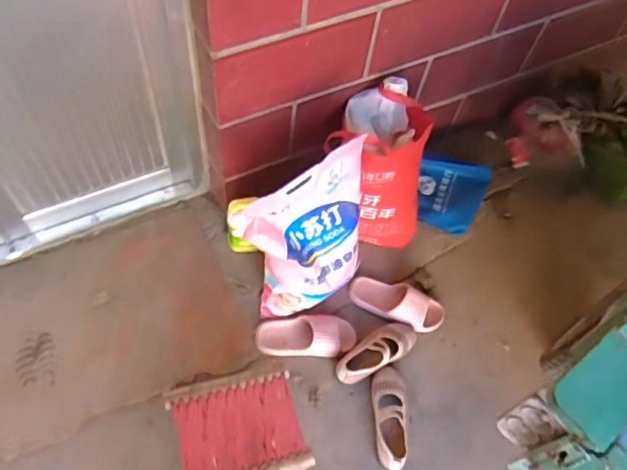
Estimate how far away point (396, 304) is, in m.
1.434
